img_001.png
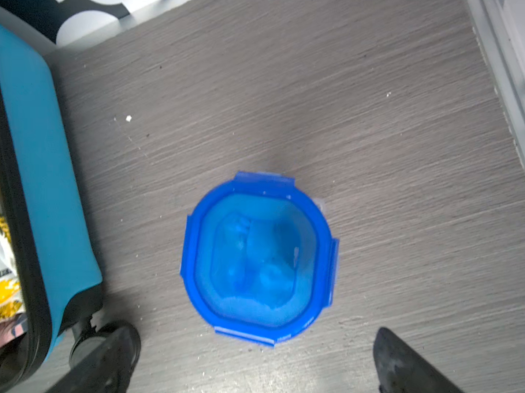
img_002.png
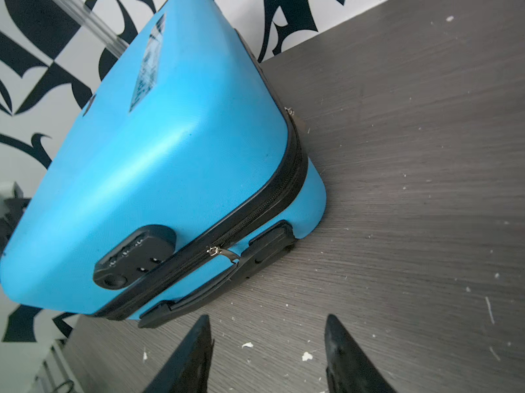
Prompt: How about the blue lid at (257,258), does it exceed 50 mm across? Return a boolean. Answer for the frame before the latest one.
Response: True

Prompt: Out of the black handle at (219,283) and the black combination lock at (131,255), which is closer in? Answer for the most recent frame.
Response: The black combination lock

